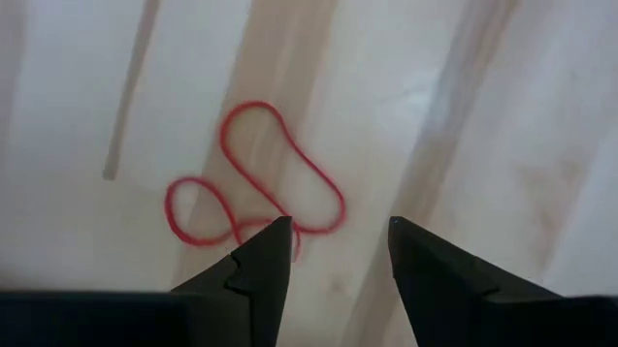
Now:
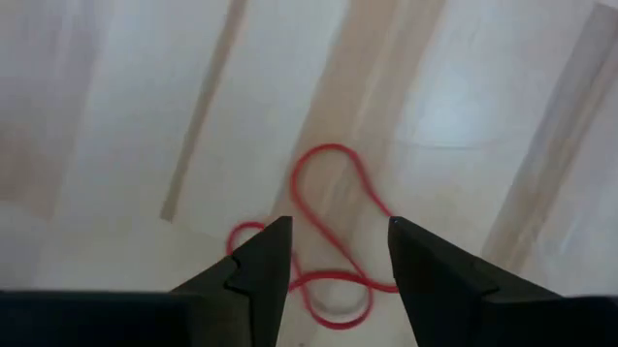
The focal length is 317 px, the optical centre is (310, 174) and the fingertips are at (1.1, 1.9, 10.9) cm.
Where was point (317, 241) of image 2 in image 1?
[247, 190]
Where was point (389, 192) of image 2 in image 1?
[310, 145]
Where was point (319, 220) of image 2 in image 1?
[249, 171]
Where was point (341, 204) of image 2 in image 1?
[268, 156]
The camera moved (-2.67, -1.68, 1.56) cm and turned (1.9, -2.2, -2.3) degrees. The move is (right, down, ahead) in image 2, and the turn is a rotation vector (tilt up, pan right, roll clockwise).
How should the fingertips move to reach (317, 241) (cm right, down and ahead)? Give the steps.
Match in image 1: (247, 190)
Lens distortion: small
Without the rotation = (247, 190) rotated by (-1.9, 2.2, 2.3) degrees = (259, 198)
Parallax in x = 259 - 317 = -58 px
Pixels from centre = 259 - 310 = -51 px
Depth = (focal length * move right - pixels from centre * move ahead) / parallax = (317 * (-2.67) - (-51) * 1.56) / (-58) = (-846.39 - (-79.56)) / (-58) = -766.83 / (-58) = 13.2 cm
Right of the camera = (x - centre x) * depth / focal length = (317 - 310) * 13.2 / 317 = 0.3 cm
Down from the camera = (y - centre y) * depth / focal length = (241 - 174) * 13.2 / 317 = 2.8 cm
Offset = (right, down, depth) - fingertips = (0.3, 2.8, 13.2) - (1.1, 1.9, 10.9) = (-0.8, 0.9, 2.3) cm
Would the fingertips close on that exact spot? no
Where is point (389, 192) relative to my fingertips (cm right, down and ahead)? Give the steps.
Match in image 1: (310, 145)
Lens distortion: small
Without the rotation = (310, 145) rotated by (-1.9, 2.2, 2.3) degrees = (323, 156)
Parallax in x = 323 - 389 = -66 px
Pixels from centre = 323 - 310 = 13 px
Depth = (focal length * move right - pixels from centre * move ahead) / parallax = (317 * (-2.67) - 13 * 1.56) / (-66) = (-846.39 - 20.28) / (-66) = -866.67 / (-66) = 13.1 cm
Right of the camera = (x - centre x) * depth / focal length = (389 - 310) * 13.1 / 317 = 3.3 cm
Down from the camera = (y - centre y) * depth / focal length = (192 - 174) * 13.1 / 317 = 0.7 cm
Offset = (right, down, depth) - fingertips = (3.3, 0.7, 13.1) - (1.1, 1.9, 10.9) = (2.2, -1.2, 2.2) cm
Would the fingertips close on that exact spot? no
